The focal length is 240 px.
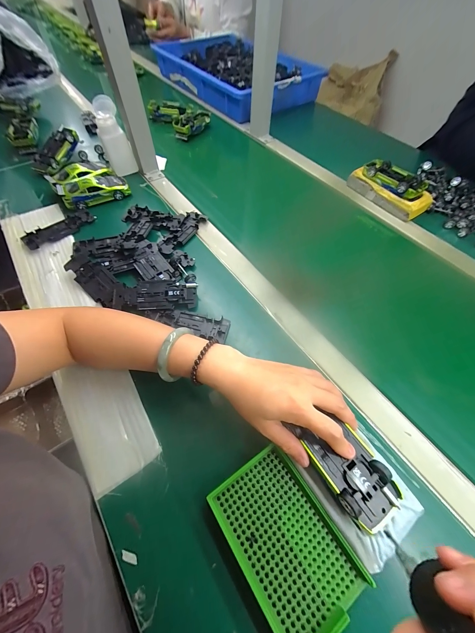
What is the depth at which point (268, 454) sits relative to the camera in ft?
0.864

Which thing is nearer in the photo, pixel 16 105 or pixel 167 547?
pixel 167 547

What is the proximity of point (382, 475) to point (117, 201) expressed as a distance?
0.633 metres

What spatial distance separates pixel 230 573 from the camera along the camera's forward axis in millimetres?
224

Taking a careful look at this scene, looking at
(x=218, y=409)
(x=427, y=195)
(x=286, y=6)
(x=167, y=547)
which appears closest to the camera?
(x=167, y=547)

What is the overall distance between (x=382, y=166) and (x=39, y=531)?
0.739 m

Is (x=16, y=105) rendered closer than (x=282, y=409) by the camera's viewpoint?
No

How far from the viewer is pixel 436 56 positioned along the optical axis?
109.8 cm

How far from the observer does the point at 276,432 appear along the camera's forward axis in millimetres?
235

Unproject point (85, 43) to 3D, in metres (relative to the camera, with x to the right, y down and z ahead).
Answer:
(-0.677, -1.221, 1.052)

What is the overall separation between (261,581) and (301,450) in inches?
4.57

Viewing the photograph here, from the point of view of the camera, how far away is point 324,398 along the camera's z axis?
0.776 ft

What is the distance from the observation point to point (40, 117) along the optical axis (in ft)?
2.360

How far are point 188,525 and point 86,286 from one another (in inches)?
13.96

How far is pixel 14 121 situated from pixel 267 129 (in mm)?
686

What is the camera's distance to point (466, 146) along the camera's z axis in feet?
1.733

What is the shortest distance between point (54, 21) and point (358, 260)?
2.111m

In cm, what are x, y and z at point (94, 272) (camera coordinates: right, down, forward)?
(-23.3, -7.1, 38.3)

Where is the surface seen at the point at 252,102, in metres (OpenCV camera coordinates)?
(0.038, -0.552, 0.608)

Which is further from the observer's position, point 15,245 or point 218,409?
point 15,245

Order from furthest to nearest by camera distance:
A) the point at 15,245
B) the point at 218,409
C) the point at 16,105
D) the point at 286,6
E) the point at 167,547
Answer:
the point at 286,6, the point at 16,105, the point at 15,245, the point at 218,409, the point at 167,547

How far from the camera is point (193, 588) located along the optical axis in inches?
8.66

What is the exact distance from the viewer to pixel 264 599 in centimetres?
20.7
